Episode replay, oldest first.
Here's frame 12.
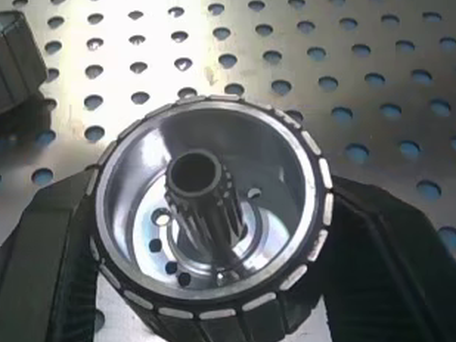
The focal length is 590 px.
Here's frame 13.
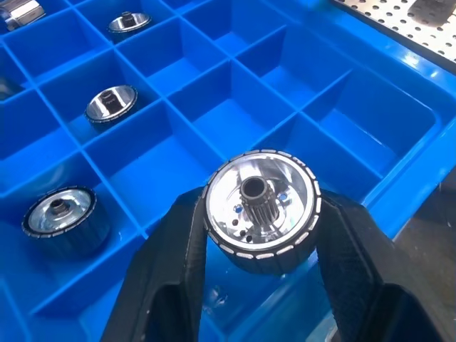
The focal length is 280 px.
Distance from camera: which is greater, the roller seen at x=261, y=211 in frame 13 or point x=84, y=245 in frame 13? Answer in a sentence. It would be point x=84, y=245 in frame 13.
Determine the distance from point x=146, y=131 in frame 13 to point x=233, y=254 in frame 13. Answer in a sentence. I get 10.7 cm.
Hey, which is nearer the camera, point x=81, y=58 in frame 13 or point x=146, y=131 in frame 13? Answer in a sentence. I'd say point x=146, y=131 in frame 13.
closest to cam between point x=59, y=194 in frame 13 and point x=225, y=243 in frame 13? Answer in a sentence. Point x=225, y=243 in frame 13 is nearer.
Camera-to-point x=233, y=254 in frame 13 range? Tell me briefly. Approximately 8.7 cm.
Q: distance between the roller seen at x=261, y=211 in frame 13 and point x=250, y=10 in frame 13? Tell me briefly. Somewhere around 17.7 cm.
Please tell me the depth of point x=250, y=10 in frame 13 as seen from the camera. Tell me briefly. Estimated at 20.5 cm.
